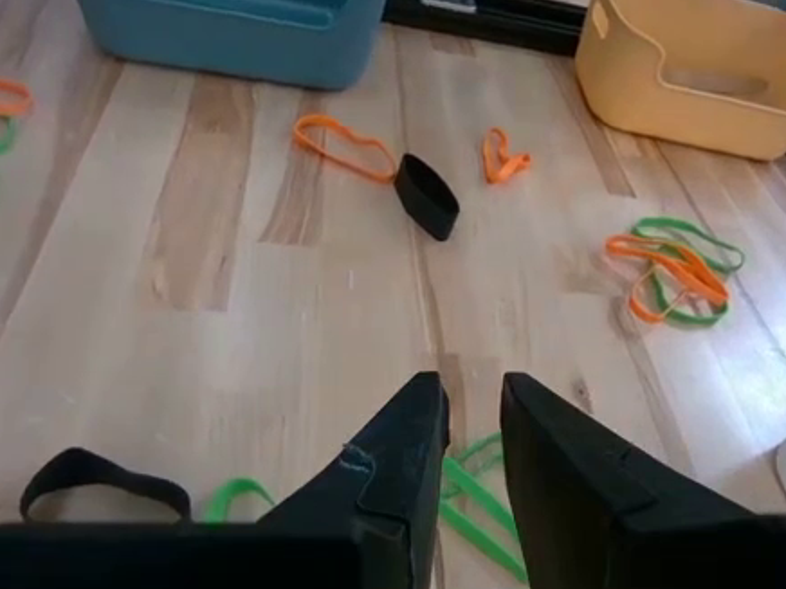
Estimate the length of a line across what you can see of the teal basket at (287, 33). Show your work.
Real span ≈ 17.7 cm
Edges: (92, 36), (374, 36)
Span in pixels = 374 − 92 = 282 px
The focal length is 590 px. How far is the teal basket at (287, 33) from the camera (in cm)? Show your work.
Distance = focal length × real span / span in pixels = 590 × 17.7 / 282 = 37.0 cm
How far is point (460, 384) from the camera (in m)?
0.276
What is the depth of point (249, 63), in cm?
38.6
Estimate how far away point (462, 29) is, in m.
0.516
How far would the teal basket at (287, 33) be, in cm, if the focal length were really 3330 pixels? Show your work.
Distance = focal length × real span / span in pixels = 3330 × 17.7 / 282 = 209.0 cm
